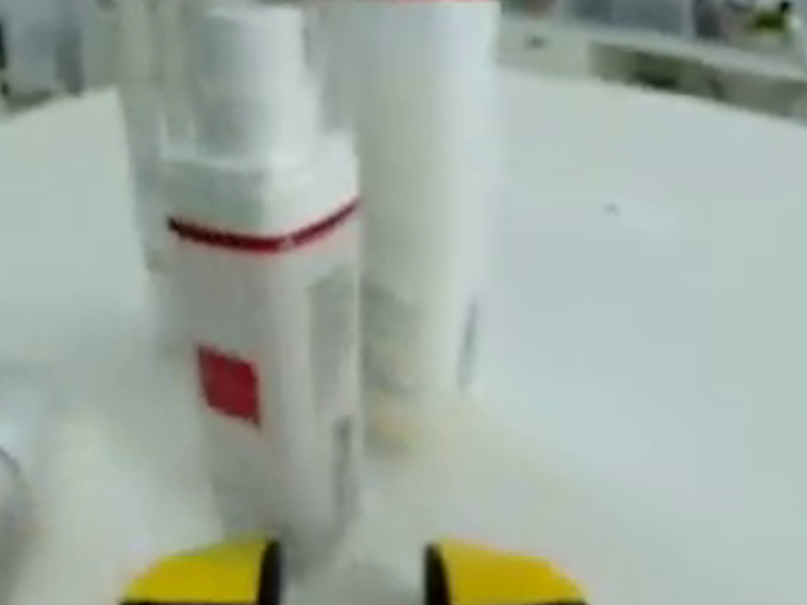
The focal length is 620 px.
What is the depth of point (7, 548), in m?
0.117
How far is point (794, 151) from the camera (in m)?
0.519
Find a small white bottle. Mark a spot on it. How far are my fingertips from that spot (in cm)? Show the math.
Where the fingertips would meet: at (411, 530), depth ≈ 12.8 cm
Small white bottle: at (257, 136), depth ≈ 8.9 cm
Forward = object depth − fingertip depth = 8.9 − 12.8 = -3.9 cm
Right of the fingertips ≈ -2.7 cm
Down from the fingertips ≈ -7.7 cm
Total distance = √(forward² + right² + down²) = √((-3.9)² + (-2.7)² + (-7.7)²) = 9.0 cm
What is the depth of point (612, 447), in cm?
16.4
